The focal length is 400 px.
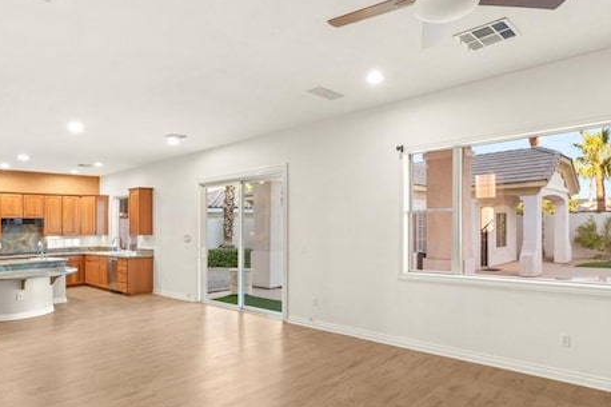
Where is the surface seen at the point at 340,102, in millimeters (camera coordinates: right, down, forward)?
(414, -1203, 4965)

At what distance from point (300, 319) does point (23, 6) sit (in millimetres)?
4650

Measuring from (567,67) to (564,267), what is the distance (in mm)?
1888

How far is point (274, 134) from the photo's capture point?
6373 mm

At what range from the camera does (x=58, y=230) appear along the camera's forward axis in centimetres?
977

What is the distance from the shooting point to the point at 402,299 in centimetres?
475

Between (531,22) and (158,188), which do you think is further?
(158,188)

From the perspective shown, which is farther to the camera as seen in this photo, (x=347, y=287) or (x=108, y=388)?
(x=347, y=287)

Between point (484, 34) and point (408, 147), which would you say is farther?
point (408, 147)

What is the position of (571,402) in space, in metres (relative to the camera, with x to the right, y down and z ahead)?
(2.17, 1.63, 3.24)

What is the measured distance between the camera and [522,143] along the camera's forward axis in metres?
4.29

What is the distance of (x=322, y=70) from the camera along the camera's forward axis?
4.00 m

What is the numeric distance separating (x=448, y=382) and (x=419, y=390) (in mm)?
369

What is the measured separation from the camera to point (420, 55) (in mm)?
3738

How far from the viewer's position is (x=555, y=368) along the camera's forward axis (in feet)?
12.2

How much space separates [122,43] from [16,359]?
11.5 ft

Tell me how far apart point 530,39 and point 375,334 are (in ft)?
11.3

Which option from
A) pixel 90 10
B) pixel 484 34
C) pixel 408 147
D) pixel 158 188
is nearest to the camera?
pixel 90 10

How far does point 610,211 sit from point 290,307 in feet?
13.1

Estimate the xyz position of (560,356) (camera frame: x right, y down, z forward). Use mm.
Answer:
(2367, 1435, 3717)

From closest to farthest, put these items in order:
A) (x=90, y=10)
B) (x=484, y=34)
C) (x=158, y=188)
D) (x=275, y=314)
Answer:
(x=90, y=10) < (x=484, y=34) < (x=275, y=314) < (x=158, y=188)

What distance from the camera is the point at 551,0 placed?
2280 mm

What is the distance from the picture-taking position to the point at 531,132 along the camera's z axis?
4.09 m
